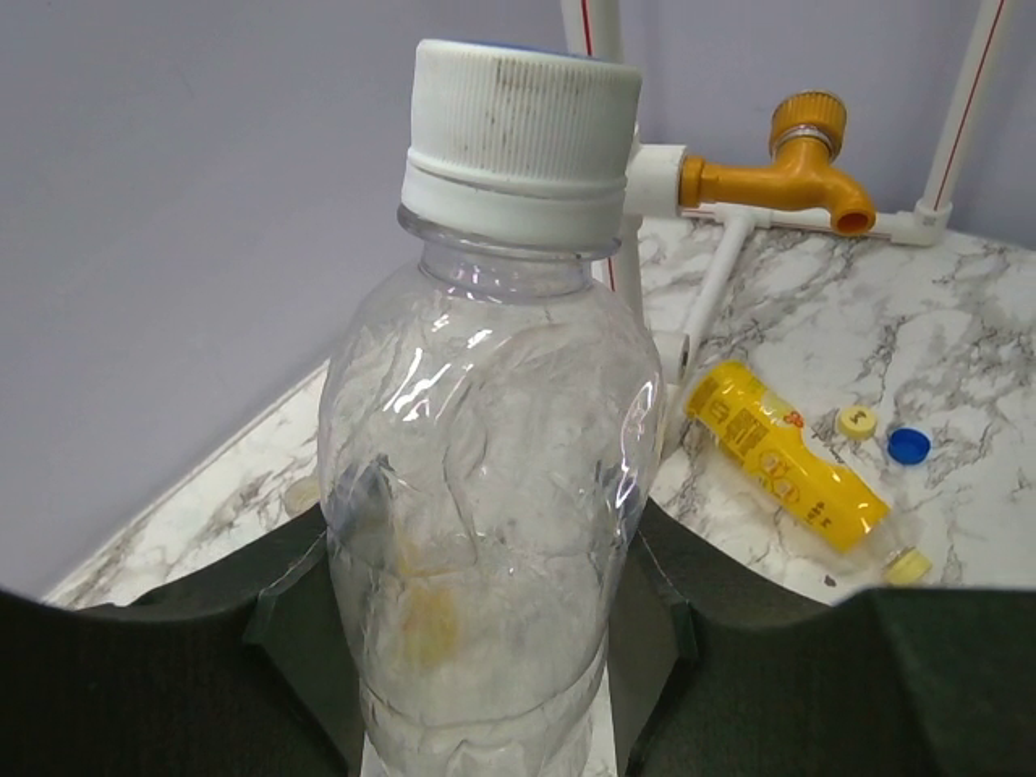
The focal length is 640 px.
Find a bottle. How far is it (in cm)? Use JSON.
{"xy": [488, 460], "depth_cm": 8.6}
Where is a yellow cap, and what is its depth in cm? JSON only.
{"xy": [858, 421], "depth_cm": 55.6}
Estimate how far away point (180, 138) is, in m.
0.559
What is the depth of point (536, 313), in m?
0.087
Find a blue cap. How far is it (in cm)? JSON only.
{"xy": [908, 444], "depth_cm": 53.3}
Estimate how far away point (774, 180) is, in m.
0.326
